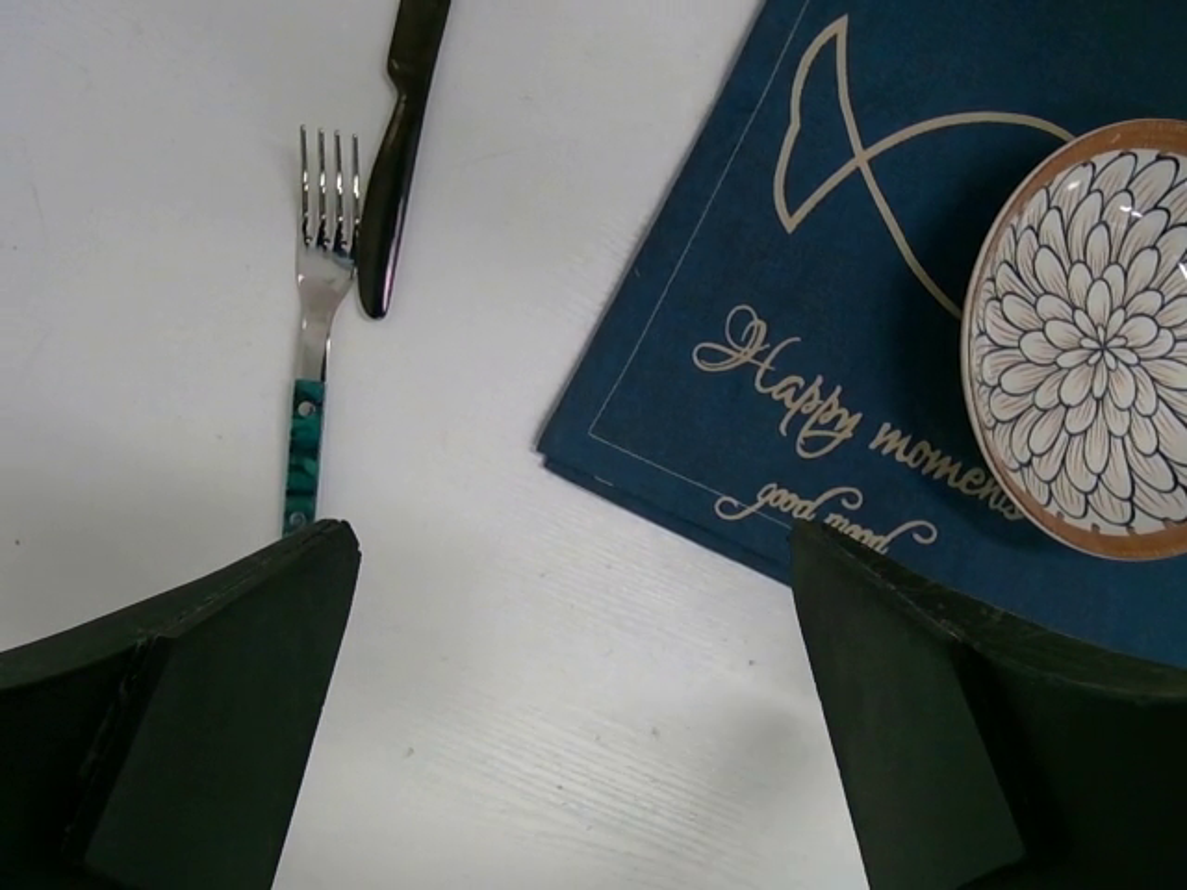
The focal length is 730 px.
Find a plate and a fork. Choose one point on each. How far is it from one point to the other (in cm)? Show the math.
Plate: at (1072, 329), depth ~ 35.9 cm
Fork: at (327, 236), depth ~ 30.1 cm
Difference across the image ~ 35.1 cm
Depth difference = 35.9 - 30.1 = 5.8 cm
Straight-line distance = sqrt(difference across the image**2 + depth difference**2) = sqrt(35.1**2 + 5.8**2) = 35.6 cm
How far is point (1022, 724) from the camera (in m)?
0.068
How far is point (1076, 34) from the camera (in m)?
0.355
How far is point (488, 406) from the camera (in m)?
0.319
